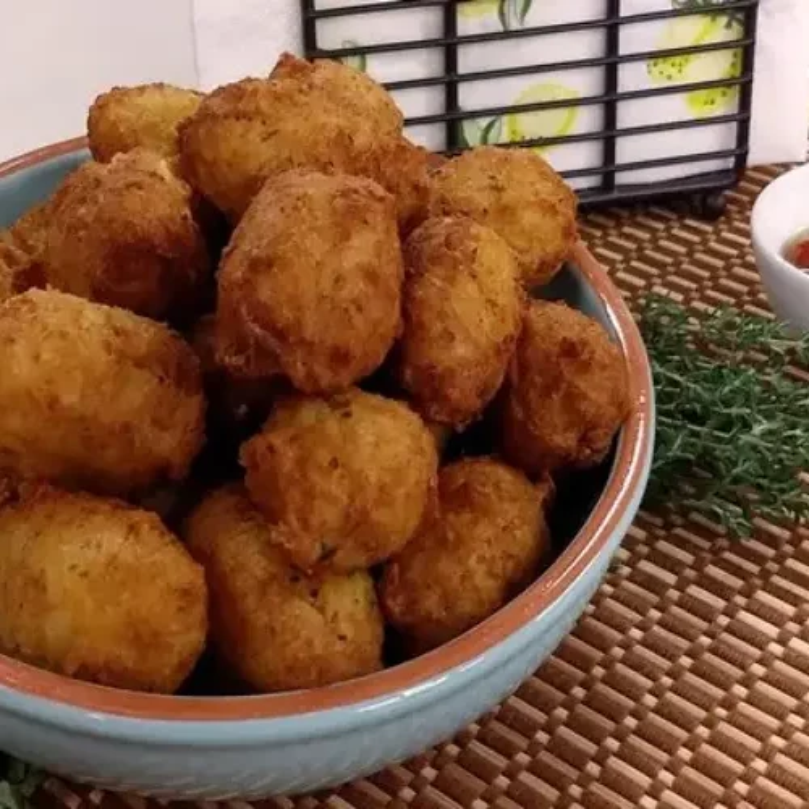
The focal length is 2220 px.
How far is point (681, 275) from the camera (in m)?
0.72
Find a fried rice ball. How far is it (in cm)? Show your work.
Pixel: (300, 138)
Opposite edges: (180, 131), (429, 157)
Size in the image = √((429 - 180)² + (157 - 131)²) = 250 px
True size ≈ 6.2 cm
Distance from the camera = focal length · true size / size in the image = 2220 · 6.2 / 250 = 55.1 cm
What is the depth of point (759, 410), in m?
0.63
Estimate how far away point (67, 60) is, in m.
0.81
